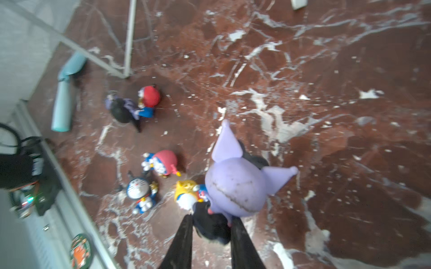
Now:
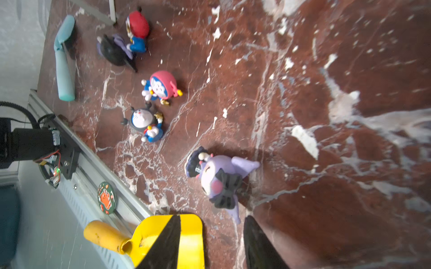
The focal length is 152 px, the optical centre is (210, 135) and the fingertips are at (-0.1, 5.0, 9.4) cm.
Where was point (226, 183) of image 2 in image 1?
out of view
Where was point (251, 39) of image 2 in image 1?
[249, 149]
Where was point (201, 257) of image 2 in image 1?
out of view
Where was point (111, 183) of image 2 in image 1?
[89, 236]
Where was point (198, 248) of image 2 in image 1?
out of view
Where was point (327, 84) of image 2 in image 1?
[306, 215]
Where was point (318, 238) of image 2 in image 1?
out of view
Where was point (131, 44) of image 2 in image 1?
[140, 111]
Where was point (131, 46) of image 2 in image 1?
[139, 113]
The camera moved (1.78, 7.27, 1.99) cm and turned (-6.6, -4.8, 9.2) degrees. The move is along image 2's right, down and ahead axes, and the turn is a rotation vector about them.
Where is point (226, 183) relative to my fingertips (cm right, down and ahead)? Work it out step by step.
Match in image 1: out of view, so can't triangulate
Depth ≈ 11.8 cm
Right of the camera ≈ 1.3 cm
Down from the camera ≈ 3.5 cm
From the fingertips = (right, down, depth) − fingertips = (1.3, 3.5, 11.8) − (-0.1, 5.0, 9.4) = (1.4, -1.5, 2.4) cm
Between the fingers? no
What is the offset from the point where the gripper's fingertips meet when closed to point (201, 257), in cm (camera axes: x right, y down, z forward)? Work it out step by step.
Match in image 1: out of view, so can't triangulate
Depth ≈ 15.4 cm
Right of the camera ≈ -0.8 cm
Down from the camera ≈ 11.6 cm
From the fingertips = (right, down, depth) − fingertips = (-0.8, 11.6, 15.4) − (-0.1, 5.0, 9.4) = (-0.7, 6.6, 6.0) cm
Between the fingers? no
